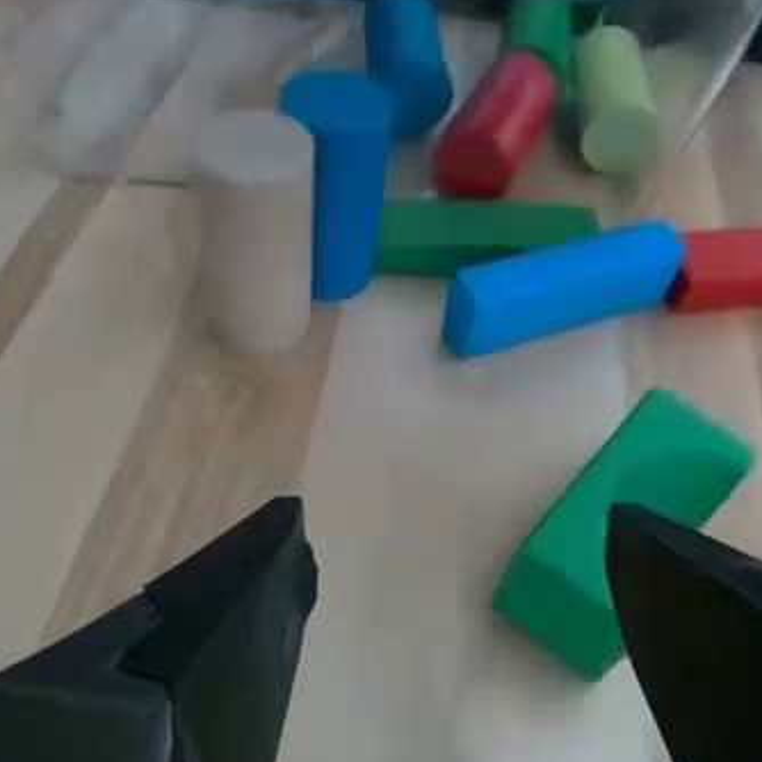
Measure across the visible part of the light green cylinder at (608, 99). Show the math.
Real size ≈ 2.5 cm
Edges: (580, 101), (650, 97)
Size in the image = √((650 − 580)² + (101 − 97)²) = 70 px
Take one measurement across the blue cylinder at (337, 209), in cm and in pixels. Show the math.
Real size ≈ 6.4 cm
Edges: (337, 71), (337, 297)
Size in the image = 297 − 71 = 226 px
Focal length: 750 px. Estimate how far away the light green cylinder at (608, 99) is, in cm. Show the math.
Depth = focal length × real size ÷ size in the image = 750 × 2.5 ÷ 70 = 26.8 cm
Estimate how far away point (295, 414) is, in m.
0.204
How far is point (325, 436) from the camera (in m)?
0.200
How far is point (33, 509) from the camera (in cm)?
17.9
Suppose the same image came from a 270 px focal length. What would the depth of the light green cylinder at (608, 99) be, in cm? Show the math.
Depth = focal length × real size ÷ size in the image = 270 × 2.5 ÷ 70 = 9.6 cm
